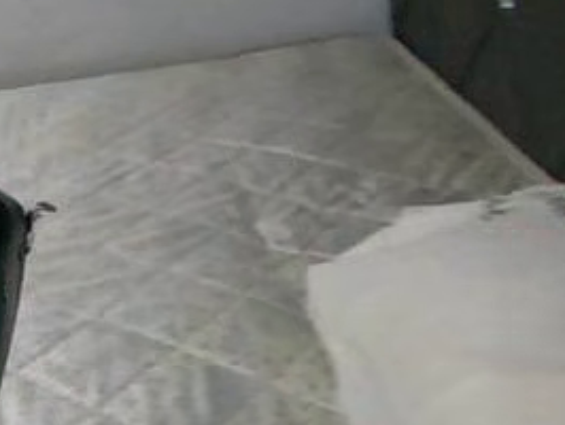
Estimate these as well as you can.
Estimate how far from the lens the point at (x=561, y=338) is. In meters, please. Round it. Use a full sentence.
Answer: The point at (x=561, y=338) sits 0.51 meters from the camera.
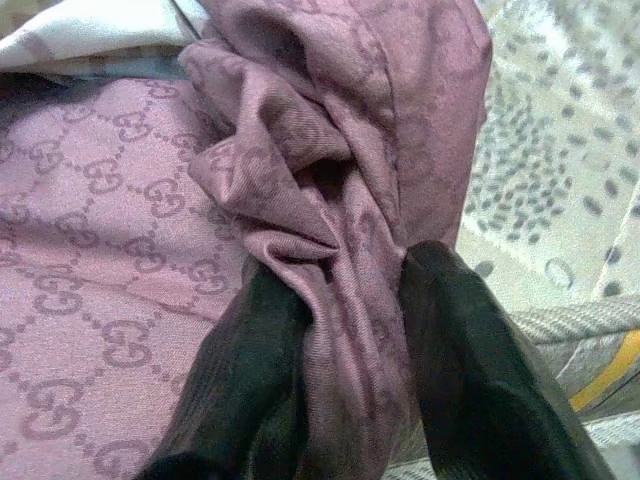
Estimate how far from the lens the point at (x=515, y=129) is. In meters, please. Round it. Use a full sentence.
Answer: The point at (x=515, y=129) sits 0.17 meters from the camera.
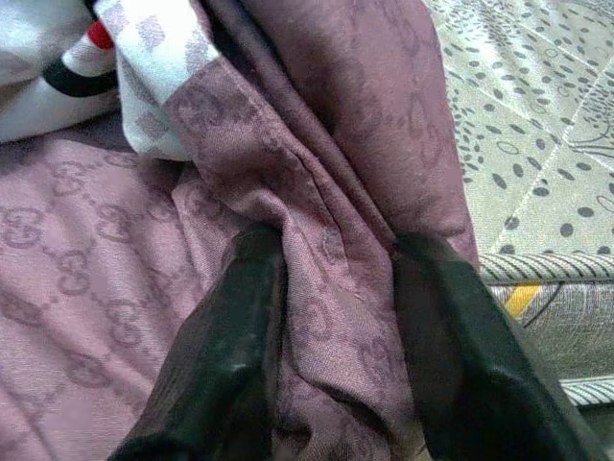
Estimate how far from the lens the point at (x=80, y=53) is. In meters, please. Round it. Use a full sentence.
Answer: The point at (x=80, y=53) sits 0.08 meters from the camera.
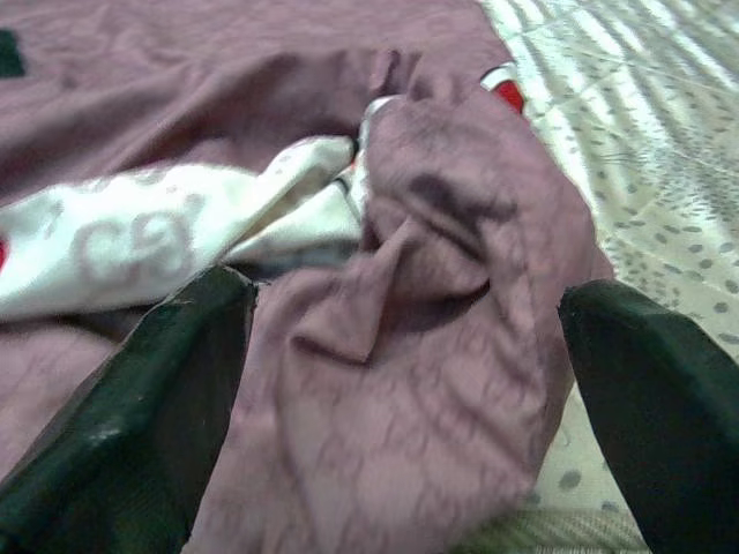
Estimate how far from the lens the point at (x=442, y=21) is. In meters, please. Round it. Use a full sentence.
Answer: The point at (x=442, y=21) sits 0.36 meters from the camera.
